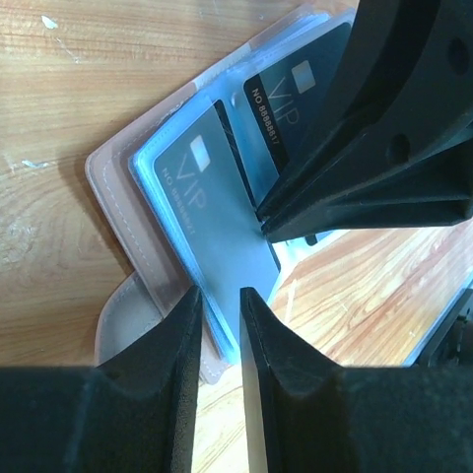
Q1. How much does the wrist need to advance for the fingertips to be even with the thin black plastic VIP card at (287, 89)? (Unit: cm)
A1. Approx. 7.7 centimetres.

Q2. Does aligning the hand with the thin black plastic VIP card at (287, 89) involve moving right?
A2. yes

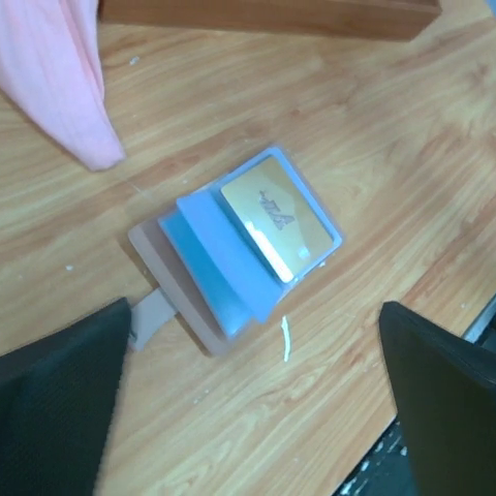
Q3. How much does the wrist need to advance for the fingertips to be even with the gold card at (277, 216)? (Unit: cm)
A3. Approx. 15.9 centimetres.

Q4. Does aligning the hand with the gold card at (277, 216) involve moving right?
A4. yes

